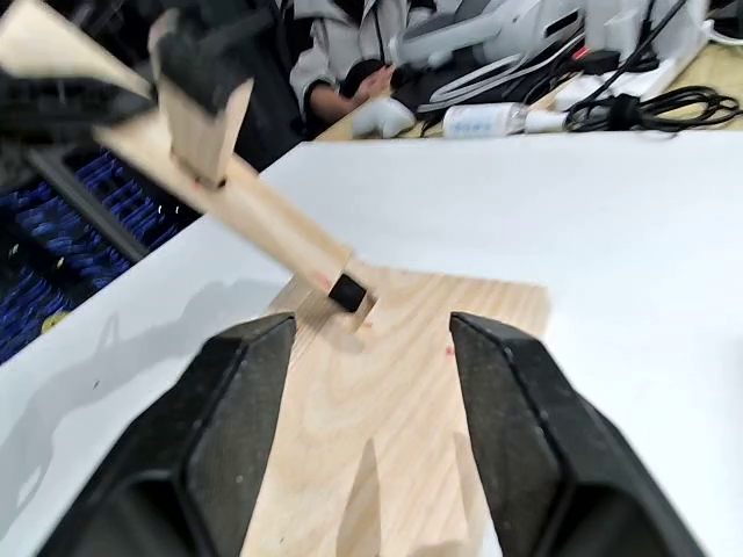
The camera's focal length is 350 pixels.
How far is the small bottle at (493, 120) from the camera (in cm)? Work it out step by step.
True span: about 13.7 cm
Opposite edges: (442, 123), (565, 116)
Span in the image = sqrt((565 - 442)^2 + (123 - 116)^2) = 123 px
Distance = focal length * true span / span in the image = 350 * 13.7 / 123 = 39.0 cm
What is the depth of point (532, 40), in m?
0.45
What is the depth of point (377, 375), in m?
0.21
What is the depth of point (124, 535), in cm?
4.9
